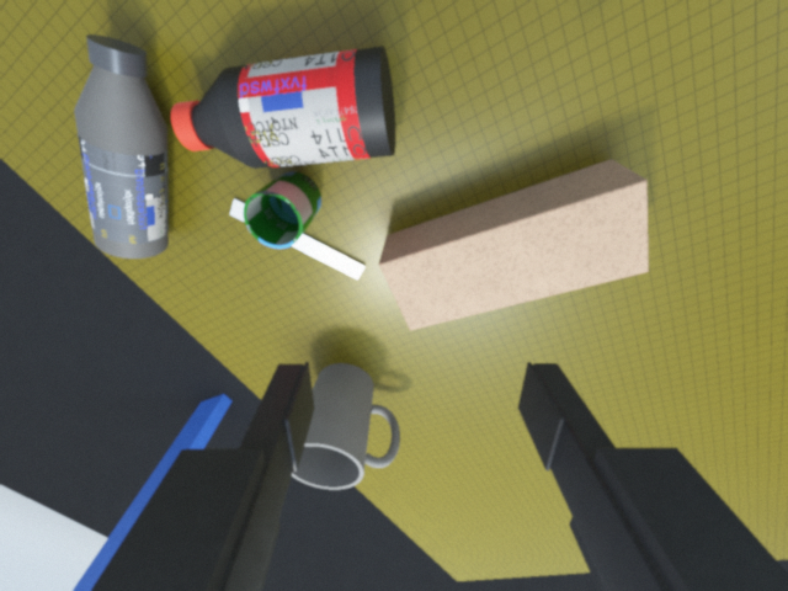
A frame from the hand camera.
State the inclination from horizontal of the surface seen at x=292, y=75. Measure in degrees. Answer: Around 46 deg
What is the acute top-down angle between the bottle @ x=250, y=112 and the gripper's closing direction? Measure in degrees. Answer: Around 6 deg
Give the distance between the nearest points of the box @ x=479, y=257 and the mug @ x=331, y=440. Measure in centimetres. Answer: Around 11.8 centimeters
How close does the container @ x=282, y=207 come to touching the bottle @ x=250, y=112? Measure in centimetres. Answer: Around 1.1 centimeters
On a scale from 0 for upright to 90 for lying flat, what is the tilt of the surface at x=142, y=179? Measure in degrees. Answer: Around 34 deg
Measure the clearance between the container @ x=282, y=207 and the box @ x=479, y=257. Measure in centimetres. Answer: Around 6.0 centimeters
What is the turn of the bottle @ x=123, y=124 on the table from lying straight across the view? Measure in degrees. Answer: Around 69 deg
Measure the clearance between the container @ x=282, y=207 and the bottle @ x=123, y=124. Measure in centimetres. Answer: Around 7.5 centimeters
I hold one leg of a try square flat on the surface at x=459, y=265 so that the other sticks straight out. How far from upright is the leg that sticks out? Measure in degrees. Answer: Around 0 deg
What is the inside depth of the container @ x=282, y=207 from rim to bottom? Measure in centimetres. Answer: Around 5.1 centimeters
